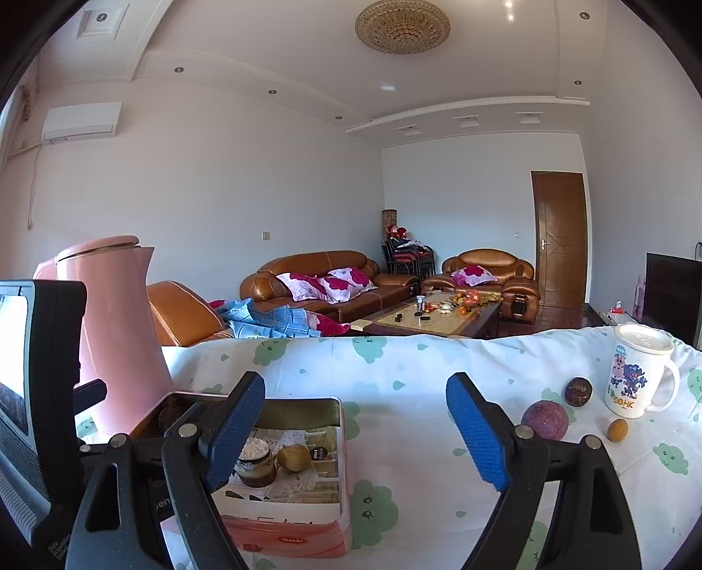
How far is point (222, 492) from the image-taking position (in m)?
0.167

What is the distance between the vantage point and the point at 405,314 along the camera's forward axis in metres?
1.878

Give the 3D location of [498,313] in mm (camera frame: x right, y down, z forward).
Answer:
(1238, 98, 2085)

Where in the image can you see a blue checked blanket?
(272,322)

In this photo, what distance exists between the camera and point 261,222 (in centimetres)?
275.3

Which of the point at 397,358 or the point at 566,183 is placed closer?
the point at 397,358

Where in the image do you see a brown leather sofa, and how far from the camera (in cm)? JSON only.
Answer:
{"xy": [316, 280], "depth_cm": 263.8}

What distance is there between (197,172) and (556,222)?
4690mm

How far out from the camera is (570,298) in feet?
10.428

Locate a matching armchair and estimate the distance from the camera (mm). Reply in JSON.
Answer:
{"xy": [491, 257], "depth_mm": 3457}

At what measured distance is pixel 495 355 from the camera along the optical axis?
0.315 m

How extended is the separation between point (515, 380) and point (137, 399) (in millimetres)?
448

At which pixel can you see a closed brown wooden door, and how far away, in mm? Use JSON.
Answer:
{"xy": [560, 236], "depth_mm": 3127}

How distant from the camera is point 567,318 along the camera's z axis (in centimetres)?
290.1

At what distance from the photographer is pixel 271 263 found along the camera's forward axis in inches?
108.58

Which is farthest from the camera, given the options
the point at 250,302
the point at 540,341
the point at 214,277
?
the point at 214,277

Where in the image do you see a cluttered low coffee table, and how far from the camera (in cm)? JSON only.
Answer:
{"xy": [434, 316], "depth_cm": 178.7}

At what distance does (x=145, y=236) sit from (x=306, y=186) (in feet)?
6.883

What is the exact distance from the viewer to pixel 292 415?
257mm

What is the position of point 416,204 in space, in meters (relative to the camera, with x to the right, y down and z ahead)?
(1.070, -1.682, 4.351)

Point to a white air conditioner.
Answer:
(81, 120)

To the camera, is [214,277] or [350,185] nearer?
[214,277]

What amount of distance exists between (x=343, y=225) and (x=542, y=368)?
12.311 feet
